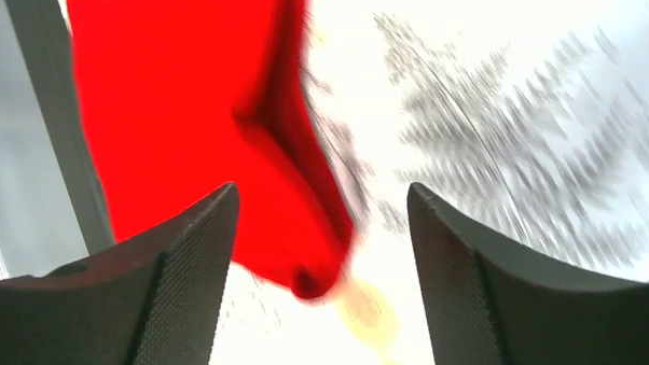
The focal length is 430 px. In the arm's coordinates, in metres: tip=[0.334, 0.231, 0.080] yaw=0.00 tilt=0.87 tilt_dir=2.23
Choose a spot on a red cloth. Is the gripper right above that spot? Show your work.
Red cloth: pixel (188, 9)
Where the gripper would land: (406, 152)
Gap right in the image: about -0.127 m
Gap up in the image: about 0.070 m
Image right, in the arm's axes = (cos(yaw), sin(yaw)) = (cos(0.00), sin(0.00)) = (1.000, 0.000)
Image up, in the arm's axes = (-sin(yaw), cos(yaw)) = (0.000, 1.000)
Move = gap right * image right + gap up * image up = -0.127 * (1.000, 0.000) + 0.070 * (0.000, 1.000) = (-0.127, 0.070) m
Target = tip + move = (0.334, 0.231) + (-0.127, 0.070) = (0.207, 0.301) m
Distance to move = sqrt((-0.127)^2 + 0.070^2) = 0.145 m
Lined up (within 0.02 m)? 0.145 >= 0.02, so no
